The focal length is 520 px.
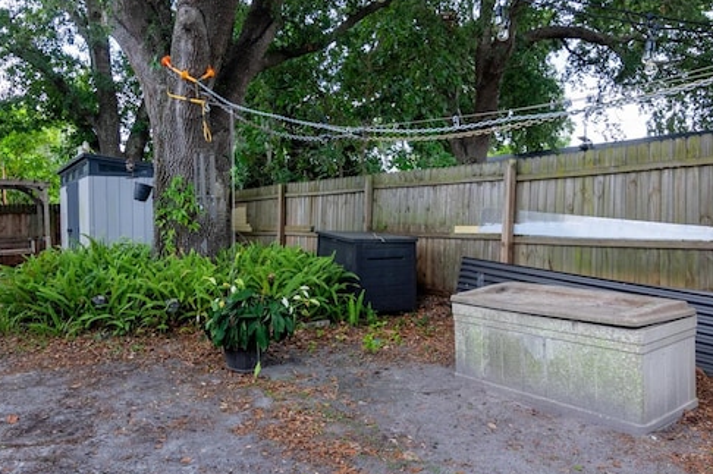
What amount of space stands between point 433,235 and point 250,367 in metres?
3.16

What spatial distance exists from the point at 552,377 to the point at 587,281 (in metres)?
1.74

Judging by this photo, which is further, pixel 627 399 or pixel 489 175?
pixel 489 175

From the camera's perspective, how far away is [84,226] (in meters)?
8.49

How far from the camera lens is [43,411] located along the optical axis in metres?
3.08

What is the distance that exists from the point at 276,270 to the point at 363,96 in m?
5.36

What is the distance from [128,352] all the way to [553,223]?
404cm

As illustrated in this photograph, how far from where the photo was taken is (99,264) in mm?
5652

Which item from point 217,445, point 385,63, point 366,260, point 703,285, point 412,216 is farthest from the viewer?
point 385,63

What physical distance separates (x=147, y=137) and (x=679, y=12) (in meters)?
10.5

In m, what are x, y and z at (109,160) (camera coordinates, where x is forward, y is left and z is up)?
(8.31, 4.02, 1.24)

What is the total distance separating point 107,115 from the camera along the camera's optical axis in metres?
10.8

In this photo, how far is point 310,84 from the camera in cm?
989

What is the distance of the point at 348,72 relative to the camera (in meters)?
9.63

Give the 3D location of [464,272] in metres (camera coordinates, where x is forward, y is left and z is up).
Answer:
(5.69, -1.15, -0.37)

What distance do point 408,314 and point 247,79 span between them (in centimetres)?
377

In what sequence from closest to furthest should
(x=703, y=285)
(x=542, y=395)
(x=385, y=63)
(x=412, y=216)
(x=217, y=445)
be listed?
(x=217, y=445)
(x=542, y=395)
(x=703, y=285)
(x=412, y=216)
(x=385, y=63)

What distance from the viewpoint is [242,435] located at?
2.77 metres

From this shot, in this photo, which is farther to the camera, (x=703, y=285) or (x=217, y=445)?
(x=703, y=285)

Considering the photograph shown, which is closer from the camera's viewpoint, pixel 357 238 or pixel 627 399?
pixel 627 399

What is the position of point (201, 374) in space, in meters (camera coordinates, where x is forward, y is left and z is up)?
(3.81, 1.13, -1.00)

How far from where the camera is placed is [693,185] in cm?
409

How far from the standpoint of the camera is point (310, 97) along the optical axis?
10041mm
